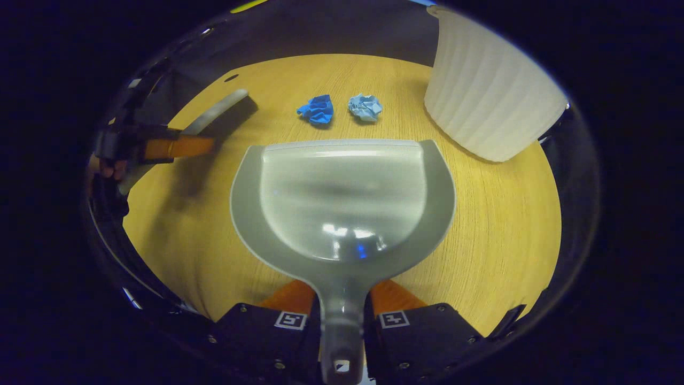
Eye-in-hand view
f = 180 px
**Guess how far the dark blue ball at pixel (316, 109) is from the lens.**
approx. 18.4 cm

**Find the real distance, not the image one, between the dark blue ball at pixel (316, 109) and point (226, 168).**
approx. 14.7 cm

**Measure the broom at pixel (213, 114) to point (456, 211), straight line.**
approx. 32.9 cm

